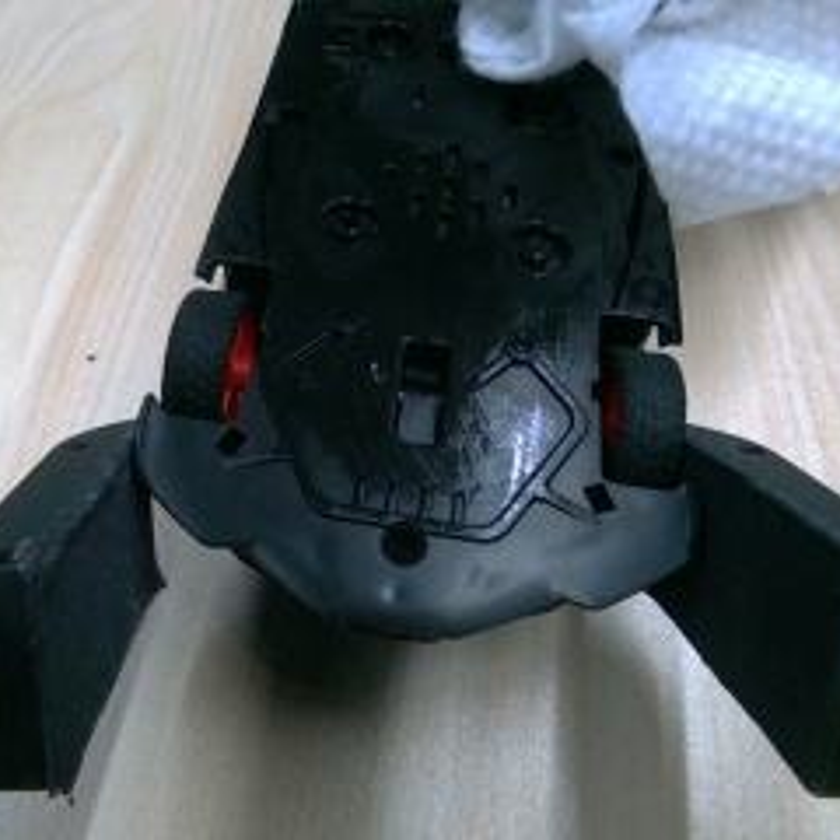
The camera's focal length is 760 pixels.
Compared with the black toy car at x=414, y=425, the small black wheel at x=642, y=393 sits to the right in the photo.
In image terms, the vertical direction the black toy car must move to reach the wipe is up.
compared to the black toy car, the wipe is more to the right in this shot.
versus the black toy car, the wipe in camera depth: farther
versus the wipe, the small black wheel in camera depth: closer
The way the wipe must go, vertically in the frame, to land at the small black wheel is down.
